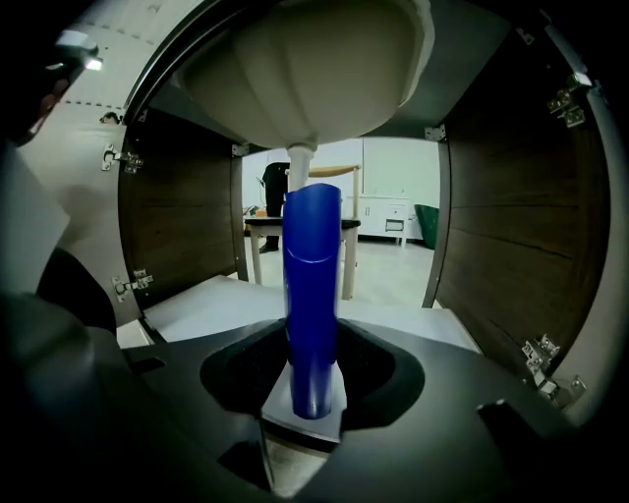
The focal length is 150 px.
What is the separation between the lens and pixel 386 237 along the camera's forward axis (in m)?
2.412

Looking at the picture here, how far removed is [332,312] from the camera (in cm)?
8.5

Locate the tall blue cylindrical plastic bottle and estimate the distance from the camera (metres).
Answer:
[313, 286], 0.081 metres

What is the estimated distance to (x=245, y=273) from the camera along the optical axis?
0.603 metres

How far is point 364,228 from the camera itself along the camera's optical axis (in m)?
2.167

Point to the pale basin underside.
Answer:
(306,70)

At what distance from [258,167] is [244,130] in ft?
11.264

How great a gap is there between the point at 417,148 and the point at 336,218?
10.739 feet

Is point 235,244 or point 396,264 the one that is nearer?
point 235,244

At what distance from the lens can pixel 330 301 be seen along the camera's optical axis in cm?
8.4

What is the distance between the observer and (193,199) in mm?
361

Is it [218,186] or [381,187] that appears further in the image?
[381,187]

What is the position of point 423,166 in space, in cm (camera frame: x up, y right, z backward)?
(149.8, 195.0, -211.1)

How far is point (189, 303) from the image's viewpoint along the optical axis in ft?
0.979

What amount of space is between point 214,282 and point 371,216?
2.118 meters

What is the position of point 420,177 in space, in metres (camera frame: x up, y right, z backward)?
(1.295, 1.885, -2.170)

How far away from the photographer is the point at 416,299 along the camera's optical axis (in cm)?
73.2

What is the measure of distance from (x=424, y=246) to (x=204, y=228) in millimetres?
2717
